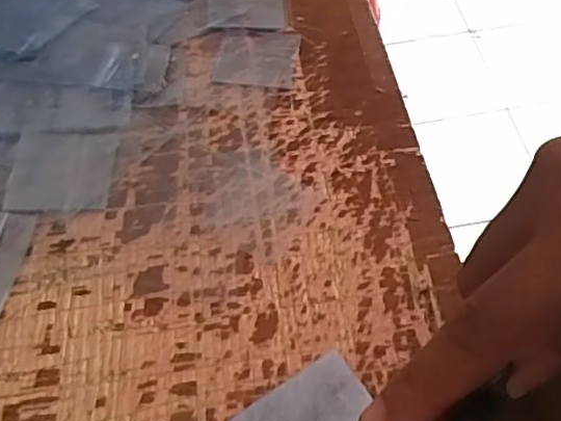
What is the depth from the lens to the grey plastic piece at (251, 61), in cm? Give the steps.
Opposite edges: (215, 61), (295, 60)
Actual size across the view ≈ 4.7 cm
Size in the image = √((295 - 215)² + (61 - 60)²) = 80 px
Focal length ≈ 600 px
Distance = focal length × actual size / size in the image = 600 × 4.7 / 80 = 35.2 cm
